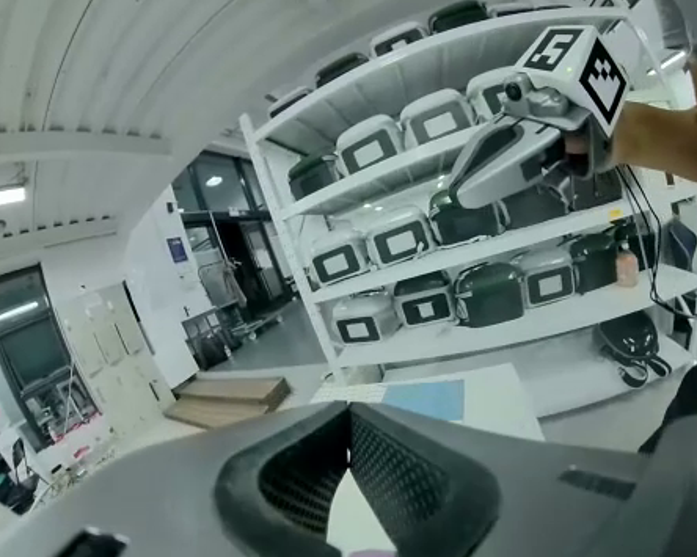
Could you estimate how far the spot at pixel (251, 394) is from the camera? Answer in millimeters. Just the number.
2067
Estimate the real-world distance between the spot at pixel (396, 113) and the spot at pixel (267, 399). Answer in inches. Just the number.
96.9
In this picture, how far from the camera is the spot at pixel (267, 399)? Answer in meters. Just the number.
1.978
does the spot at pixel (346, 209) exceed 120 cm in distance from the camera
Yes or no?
yes
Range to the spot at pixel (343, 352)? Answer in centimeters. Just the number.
123.1
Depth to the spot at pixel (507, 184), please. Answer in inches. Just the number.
6.5
